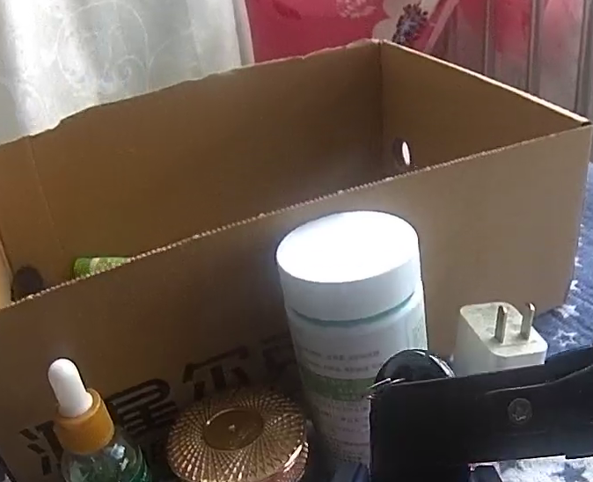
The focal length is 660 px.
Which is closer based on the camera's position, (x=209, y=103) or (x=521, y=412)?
(x=521, y=412)

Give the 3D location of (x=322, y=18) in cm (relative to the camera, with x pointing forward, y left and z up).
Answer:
(140.4, -4.3, 49.1)

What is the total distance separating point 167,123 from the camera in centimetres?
41.7

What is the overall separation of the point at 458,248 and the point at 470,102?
126 mm

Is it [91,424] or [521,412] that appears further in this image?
[91,424]

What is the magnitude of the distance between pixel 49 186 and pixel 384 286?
270 millimetres

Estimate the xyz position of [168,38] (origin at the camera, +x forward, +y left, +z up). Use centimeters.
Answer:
(112.5, 23.5, 36.1)

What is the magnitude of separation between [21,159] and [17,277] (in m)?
0.075

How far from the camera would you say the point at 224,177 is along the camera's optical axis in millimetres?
450

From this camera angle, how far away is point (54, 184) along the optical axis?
399 millimetres

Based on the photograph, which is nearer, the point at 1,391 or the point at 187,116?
the point at 1,391

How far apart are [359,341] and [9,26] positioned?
0.834 meters

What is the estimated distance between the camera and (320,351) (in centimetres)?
22.2

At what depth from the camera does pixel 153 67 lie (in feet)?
3.722

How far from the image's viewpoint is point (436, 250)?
272mm

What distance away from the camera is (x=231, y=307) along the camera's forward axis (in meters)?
0.248

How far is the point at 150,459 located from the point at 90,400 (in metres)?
0.065

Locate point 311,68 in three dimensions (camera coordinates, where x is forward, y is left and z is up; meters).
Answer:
(0.439, -0.007, 0.117)

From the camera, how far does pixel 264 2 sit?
1.422m

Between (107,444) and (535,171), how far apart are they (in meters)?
0.210

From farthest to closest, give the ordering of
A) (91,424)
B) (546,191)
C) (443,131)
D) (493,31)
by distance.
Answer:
1. (493,31)
2. (443,131)
3. (546,191)
4. (91,424)

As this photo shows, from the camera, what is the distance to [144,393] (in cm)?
24.8

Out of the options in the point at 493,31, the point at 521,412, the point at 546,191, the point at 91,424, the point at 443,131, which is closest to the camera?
the point at 521,412
